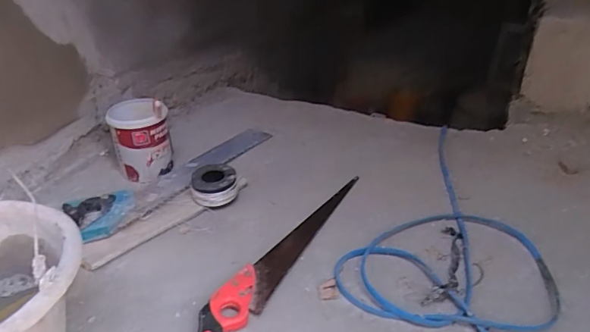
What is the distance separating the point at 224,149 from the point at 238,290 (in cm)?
44.0

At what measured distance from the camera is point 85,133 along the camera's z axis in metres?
0.90

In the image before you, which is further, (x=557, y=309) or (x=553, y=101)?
(x=553, y=101)

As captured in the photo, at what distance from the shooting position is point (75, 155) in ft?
2.95

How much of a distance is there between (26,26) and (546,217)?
965 millimetres

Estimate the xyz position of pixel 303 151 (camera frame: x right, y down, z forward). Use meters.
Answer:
(0.020, -0.031, 0.974)

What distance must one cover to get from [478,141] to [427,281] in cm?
51.5

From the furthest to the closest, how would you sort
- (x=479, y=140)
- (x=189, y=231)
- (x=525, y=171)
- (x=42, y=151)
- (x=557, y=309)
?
(x=479, y=140), (x=525, y=171), (x=42, y=151), (x=189, y=231), (x=557, y=309)

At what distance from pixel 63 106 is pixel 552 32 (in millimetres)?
1072

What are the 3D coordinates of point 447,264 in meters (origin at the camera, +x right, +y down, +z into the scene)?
(0.237, 0.153, 0.678)

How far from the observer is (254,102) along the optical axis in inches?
47.68

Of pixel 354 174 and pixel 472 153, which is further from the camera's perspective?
pixel 472 153

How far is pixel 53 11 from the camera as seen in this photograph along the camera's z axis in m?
0.76

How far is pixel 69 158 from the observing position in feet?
2.92

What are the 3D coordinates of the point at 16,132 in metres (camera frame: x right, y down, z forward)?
(-0.486, -0.059, 0.759)

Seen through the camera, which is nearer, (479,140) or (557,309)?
(557,309)

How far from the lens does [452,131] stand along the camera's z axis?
1.07m

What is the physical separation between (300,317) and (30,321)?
31.7cm

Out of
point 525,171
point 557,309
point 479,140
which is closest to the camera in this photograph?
point 557,309

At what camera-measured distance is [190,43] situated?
43.58 inches

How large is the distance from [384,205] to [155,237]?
0.41m

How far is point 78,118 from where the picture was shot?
2.835ft

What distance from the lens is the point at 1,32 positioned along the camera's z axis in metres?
0.68
